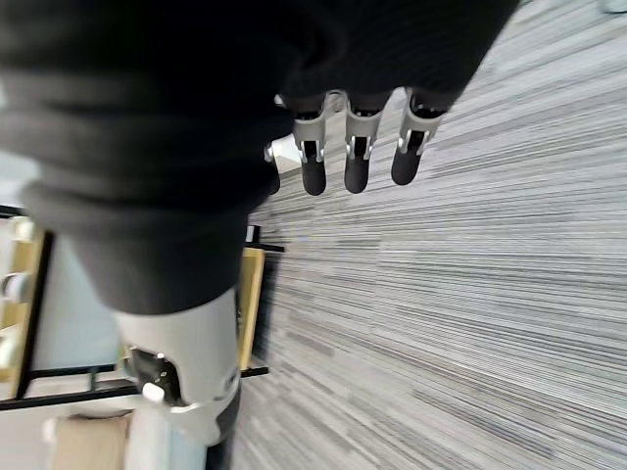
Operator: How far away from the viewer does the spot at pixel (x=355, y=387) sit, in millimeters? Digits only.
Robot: 867
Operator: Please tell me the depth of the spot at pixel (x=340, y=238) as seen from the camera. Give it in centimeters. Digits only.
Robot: 99.1
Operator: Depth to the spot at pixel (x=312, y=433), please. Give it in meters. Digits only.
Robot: 0.976
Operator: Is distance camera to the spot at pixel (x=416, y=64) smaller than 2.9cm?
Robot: nope
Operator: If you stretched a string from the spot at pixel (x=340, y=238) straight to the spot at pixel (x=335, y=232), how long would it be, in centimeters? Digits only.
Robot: 3.2
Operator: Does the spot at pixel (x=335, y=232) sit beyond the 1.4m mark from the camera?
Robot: nope
